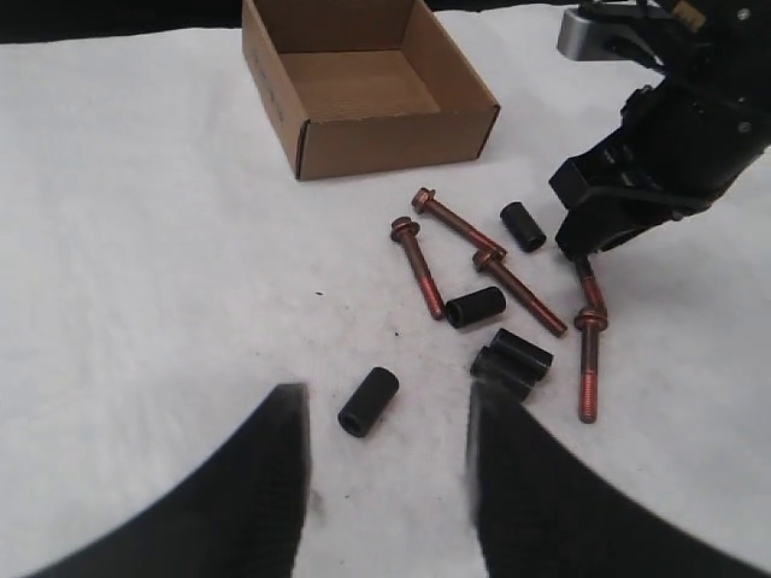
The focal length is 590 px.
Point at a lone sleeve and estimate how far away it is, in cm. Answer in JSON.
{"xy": [368, 401], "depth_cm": 30.1}
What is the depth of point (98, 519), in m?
0.26
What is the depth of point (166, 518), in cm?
7.2
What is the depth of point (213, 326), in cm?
32.6
